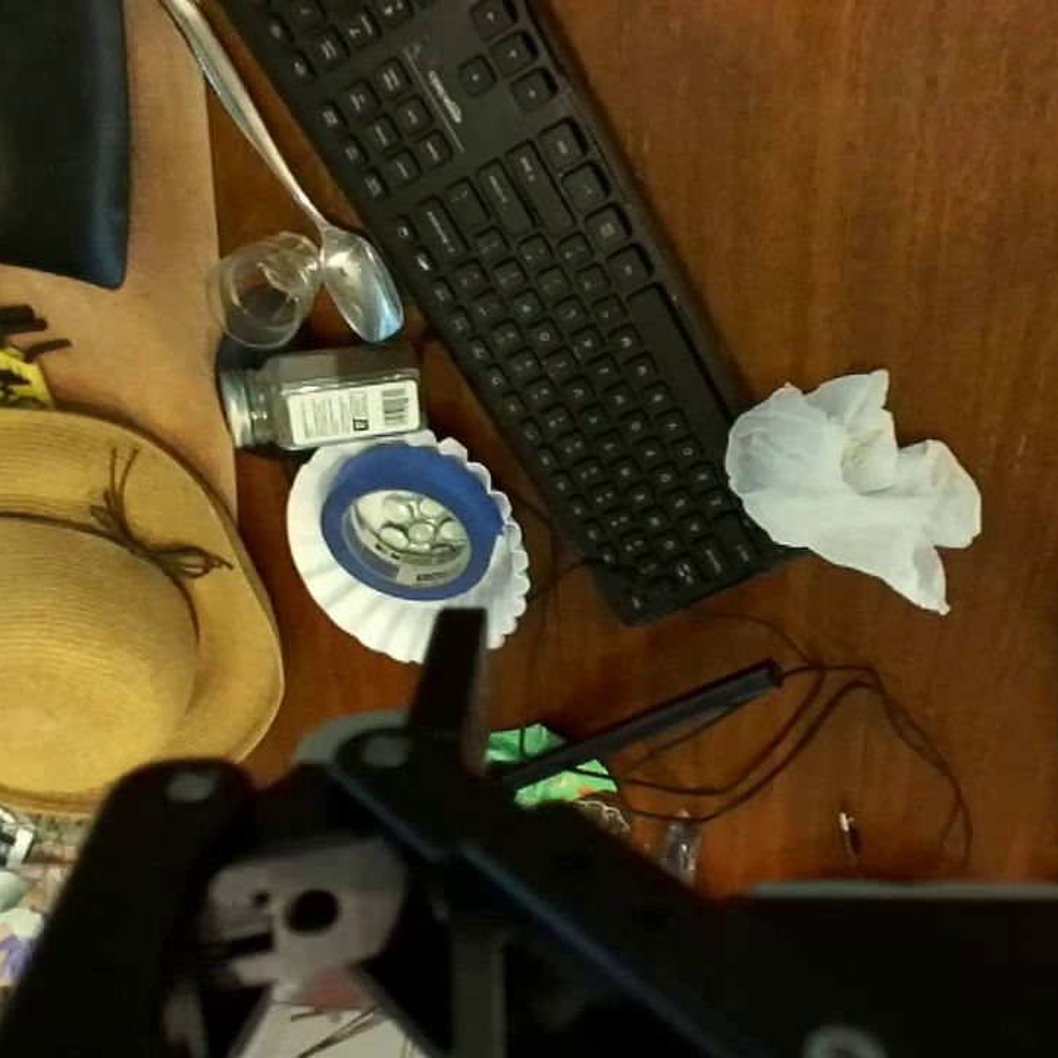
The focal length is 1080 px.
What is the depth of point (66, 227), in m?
0.585
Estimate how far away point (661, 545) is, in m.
0.662
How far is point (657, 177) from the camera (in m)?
0.559
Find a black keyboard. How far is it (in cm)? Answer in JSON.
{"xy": [538, 301], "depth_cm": 58.4}
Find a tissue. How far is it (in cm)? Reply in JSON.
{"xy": [853, 478], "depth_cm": 61.3}
